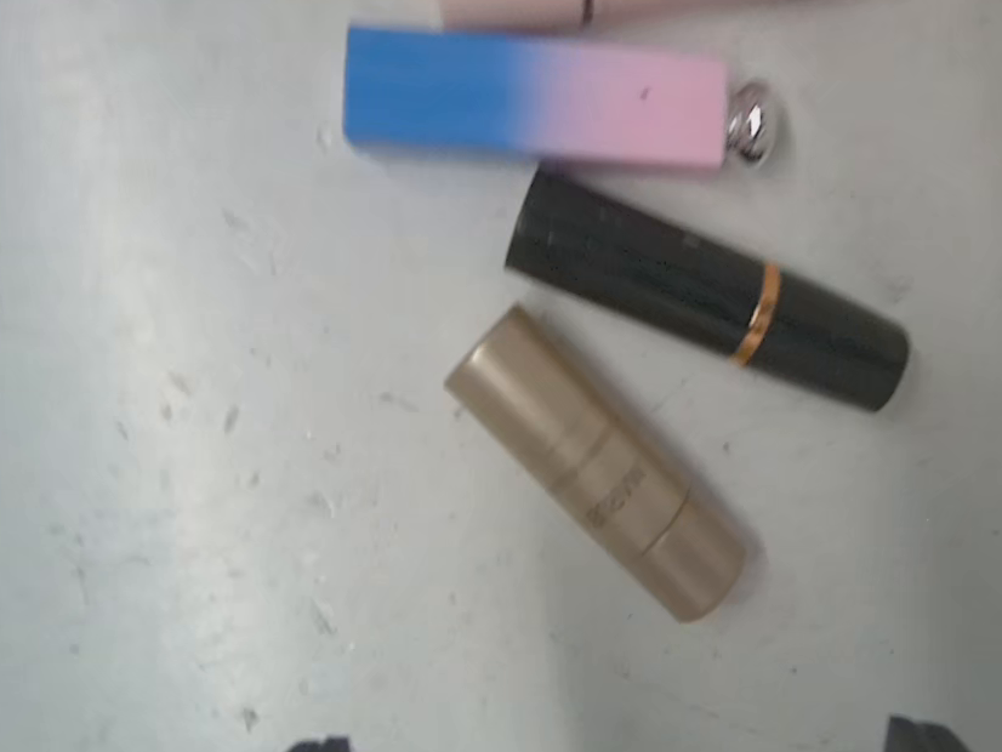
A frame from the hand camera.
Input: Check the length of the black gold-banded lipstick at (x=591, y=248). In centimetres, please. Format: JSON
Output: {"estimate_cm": 8.0}
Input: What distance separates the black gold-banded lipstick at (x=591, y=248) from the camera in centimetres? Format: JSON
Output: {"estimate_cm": 15.6}
